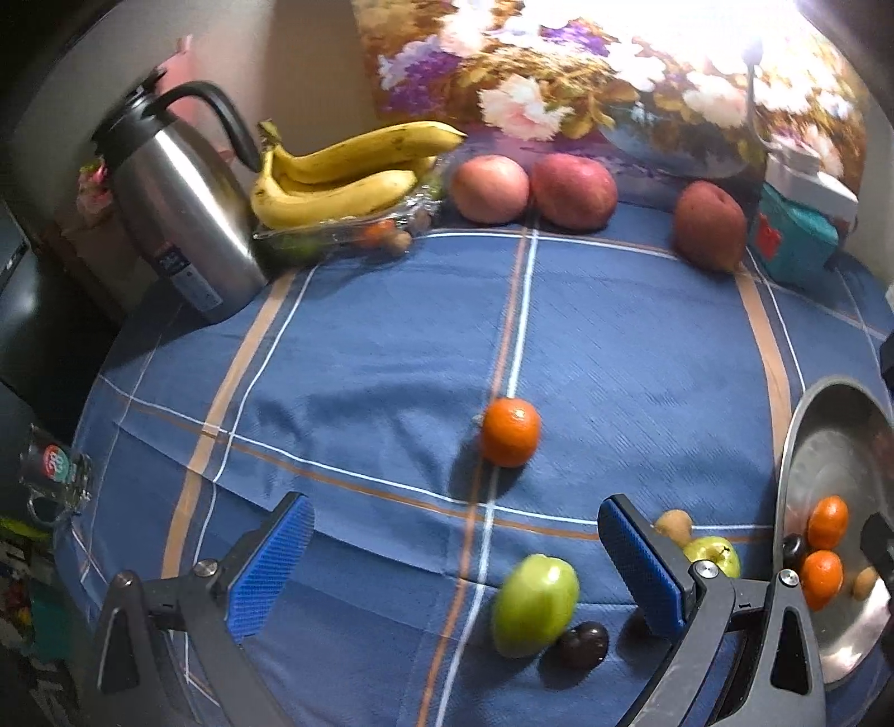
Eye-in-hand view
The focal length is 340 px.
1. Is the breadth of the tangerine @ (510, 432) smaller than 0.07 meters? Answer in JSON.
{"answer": true}
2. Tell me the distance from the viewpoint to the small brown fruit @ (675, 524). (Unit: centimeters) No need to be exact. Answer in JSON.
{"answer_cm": 14}
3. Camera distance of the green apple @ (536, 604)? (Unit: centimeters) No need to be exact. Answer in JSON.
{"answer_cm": 12}
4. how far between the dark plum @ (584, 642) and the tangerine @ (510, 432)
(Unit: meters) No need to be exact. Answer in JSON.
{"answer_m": 0.11}
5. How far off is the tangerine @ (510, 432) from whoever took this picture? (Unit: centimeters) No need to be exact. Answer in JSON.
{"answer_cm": 17}
